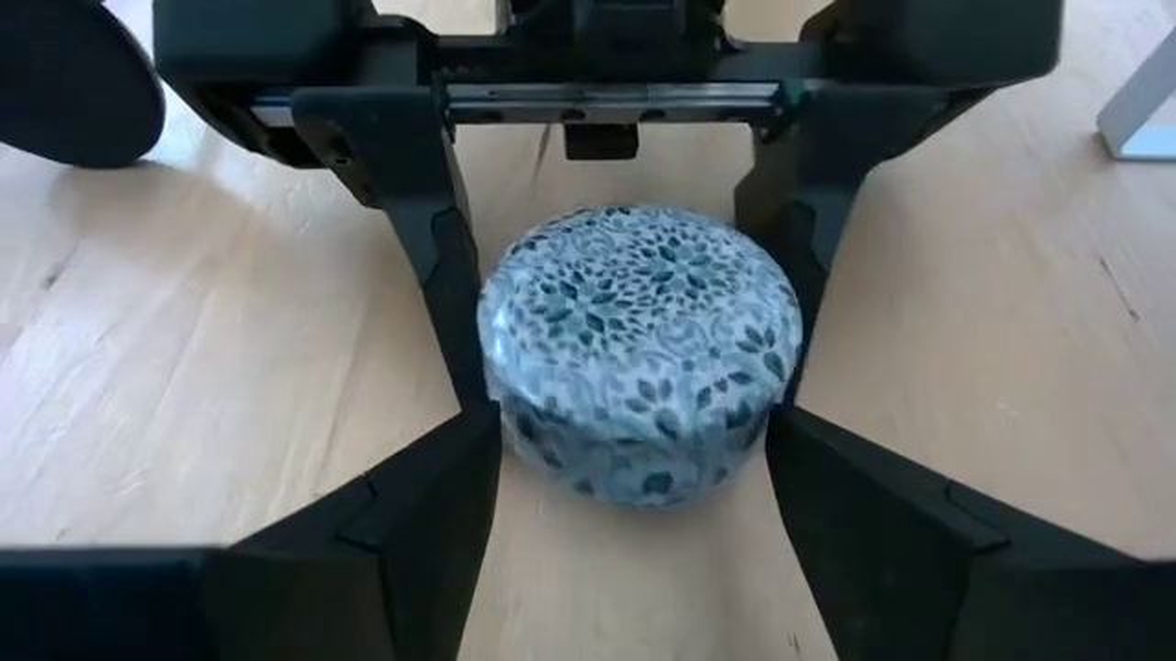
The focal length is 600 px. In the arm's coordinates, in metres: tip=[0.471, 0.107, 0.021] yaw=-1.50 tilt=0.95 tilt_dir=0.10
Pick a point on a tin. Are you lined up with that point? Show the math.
Tin: pixel (640, 349)
Where the gripper would land, going straight down: (642, 427)
Error right in the picture ≈ 0.000 m
Error up in the picture ≈ 0.009 m
Picture right, in the arm's axes = (cos(yaw), sin(yaw)) = (cos(-1.50), sin(-1.50)) = (0.071, -0.997)
Picture up, in the arm's axes = (-sin(yaw), cos(yaw)) = (0.997, 0.071)
Move = error right × picture right + error up × picture up = 0.000 × (0.071, -0.997) + 0.009 × (0.997, 0.071) = (0.009, 0.001) m
New position = tip + move = (0.471, 0.107) + (0.009, 0.001) = (0.480, 0.108) m
Length of the move = √(0.009² + 0.001²) = 0.009 m
Lined up (within 0.02 m)? 0.009 < 0.02, so yes
